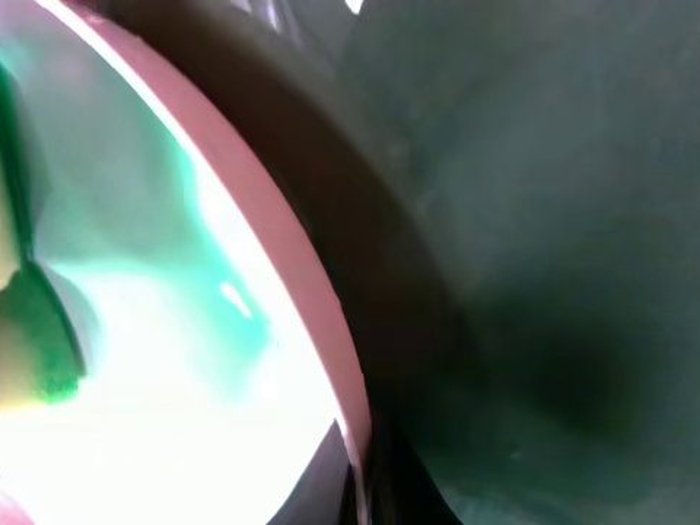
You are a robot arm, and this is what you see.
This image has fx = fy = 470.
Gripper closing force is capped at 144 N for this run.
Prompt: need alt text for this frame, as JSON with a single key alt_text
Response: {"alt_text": "Close-up wrist camera view of gripper tips at the pink rim of a glossy pale dish on a dark surface"}

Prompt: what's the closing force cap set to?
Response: 144 N

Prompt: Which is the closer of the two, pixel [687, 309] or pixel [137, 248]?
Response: Pixel [687, 309]

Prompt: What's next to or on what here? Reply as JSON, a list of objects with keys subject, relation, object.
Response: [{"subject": "pale round dish", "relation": "on", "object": "dark surface"}, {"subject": "dark gripper tips", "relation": "next to", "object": "rim of the dish"}]

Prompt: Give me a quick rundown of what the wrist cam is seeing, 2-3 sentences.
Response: A close-up of a shiny, pale round dish with a pinkish rim fills the left side, with green tints and strong glare on its surface. A green and yellowish item is partly visible at the left edge. The right side is a dark, greenish-grey surface with a shadow along the rim, and dark pointed gripper tips show at the bottom.

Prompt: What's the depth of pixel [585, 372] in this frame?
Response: 2.8 inches

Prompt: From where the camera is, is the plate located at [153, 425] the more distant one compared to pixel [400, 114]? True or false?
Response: True

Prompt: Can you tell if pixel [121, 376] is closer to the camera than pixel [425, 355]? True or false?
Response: False

